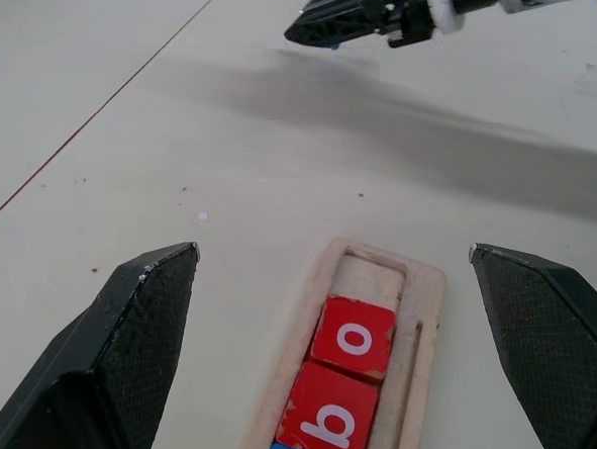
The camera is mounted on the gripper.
Point (387, 258) and point (141, 307): which one is nearer to the camera?

point (141, 307)

Point (321, 235) and point (435, 432): which one is nearer to the camera?

point (435, 432)

Point (301, 243) and point (145, 334): which one is nearer to the camera?

point (145, 334)

Please report the distance between the lens and point (430, 373). [cm] Just the number.

16.9

how far apart point (430, 373) and point (387, 258)
[cm] Just the number.

5.7

Judging from the image, how far is point (145, 334) from point (141, 307)? [cm] Just the number.

0.5

For the log: distance between point (321, 235) and point (435, 432)? [cm] Just the number.

10.5

